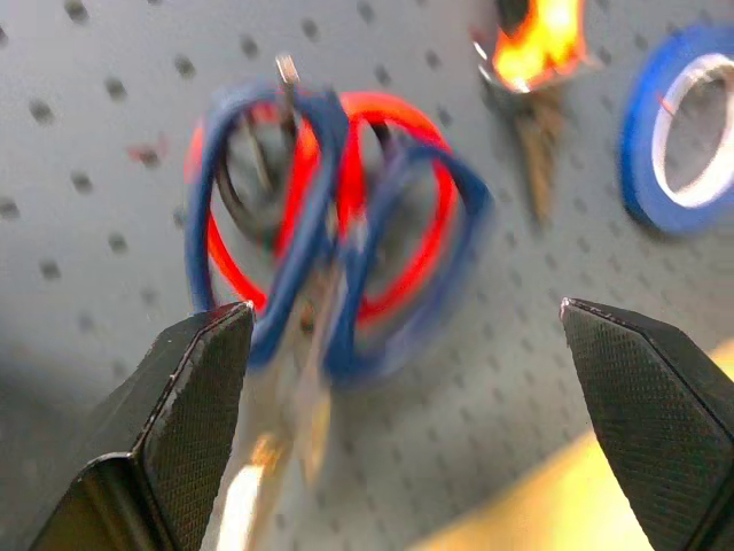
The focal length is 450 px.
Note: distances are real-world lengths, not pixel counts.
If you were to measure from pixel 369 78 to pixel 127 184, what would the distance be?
0.10 metres

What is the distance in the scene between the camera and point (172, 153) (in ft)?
0.54

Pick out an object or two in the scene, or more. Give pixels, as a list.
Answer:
- scissors [332,246]

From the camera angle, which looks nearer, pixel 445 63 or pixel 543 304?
pixel 445 63

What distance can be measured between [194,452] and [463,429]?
0.23 m

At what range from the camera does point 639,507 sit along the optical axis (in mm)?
77

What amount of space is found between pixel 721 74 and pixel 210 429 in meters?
0.32

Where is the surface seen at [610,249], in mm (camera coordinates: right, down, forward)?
(145, -16, 264)

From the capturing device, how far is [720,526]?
0.06 meters

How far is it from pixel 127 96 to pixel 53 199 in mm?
44

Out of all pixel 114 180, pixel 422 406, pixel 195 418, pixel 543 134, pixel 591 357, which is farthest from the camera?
pixel 422 406

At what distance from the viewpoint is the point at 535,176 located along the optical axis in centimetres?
21.9

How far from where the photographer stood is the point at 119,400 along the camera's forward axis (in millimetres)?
64

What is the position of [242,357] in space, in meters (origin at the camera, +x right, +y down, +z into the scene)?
(-0.026, 0.018, 0.098)

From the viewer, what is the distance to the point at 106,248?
0.550 feet

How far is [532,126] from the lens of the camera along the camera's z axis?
0.21 meters

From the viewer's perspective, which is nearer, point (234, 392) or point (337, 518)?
point (234, 392)

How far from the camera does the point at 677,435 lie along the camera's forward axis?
67mm
